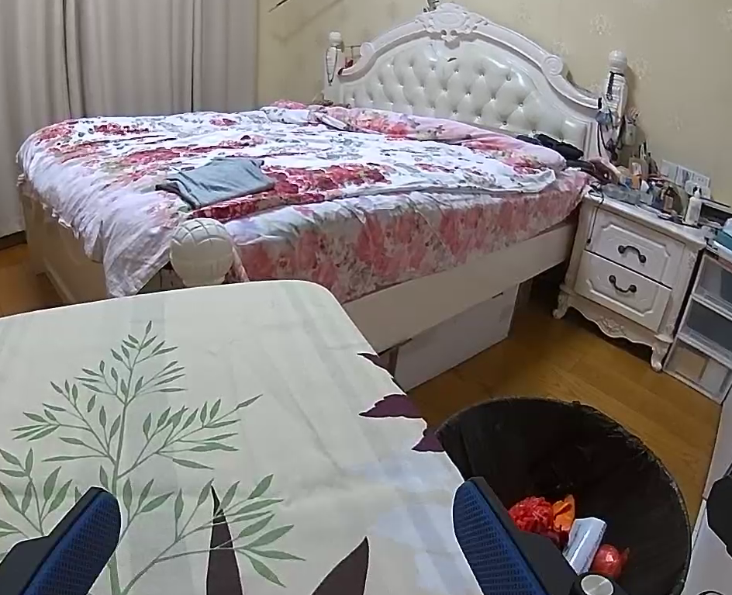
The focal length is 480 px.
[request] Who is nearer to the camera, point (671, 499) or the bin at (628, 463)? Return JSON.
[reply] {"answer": "point (671, 499)"}
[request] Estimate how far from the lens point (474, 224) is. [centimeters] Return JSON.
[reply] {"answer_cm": 121.6}
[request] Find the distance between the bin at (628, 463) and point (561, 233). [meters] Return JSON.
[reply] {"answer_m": 1.458}
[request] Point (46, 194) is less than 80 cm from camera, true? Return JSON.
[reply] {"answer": false}
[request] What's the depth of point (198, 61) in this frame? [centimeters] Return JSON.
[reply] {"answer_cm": 278.1}
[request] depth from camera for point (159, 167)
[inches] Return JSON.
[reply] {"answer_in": 40.0}
